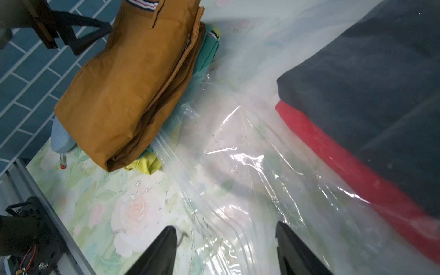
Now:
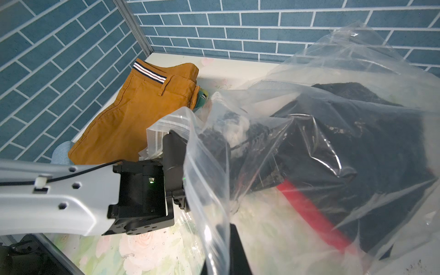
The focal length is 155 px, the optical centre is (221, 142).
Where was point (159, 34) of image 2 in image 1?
out of view
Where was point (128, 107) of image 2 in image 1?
[118, 52]
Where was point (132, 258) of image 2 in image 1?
[123, 235]
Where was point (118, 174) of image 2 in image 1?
moved
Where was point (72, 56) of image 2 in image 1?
[69, 4]
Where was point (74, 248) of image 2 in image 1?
[70, 215]
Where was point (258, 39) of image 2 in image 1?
out of view
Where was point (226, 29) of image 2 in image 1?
out of view
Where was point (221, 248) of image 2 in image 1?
moved
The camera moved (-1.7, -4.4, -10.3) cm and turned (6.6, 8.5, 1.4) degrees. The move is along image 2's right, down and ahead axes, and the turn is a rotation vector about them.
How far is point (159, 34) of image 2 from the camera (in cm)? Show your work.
Match in image 1: out of view, so can't triangulate
Depth by eye ~ 69.9 cm
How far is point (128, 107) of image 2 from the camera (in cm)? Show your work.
Match in image 1: (118, 52)
Lens distortion: small, but non-square pixels can throw off triangulation
Depth by eye ~ 39.2 cm
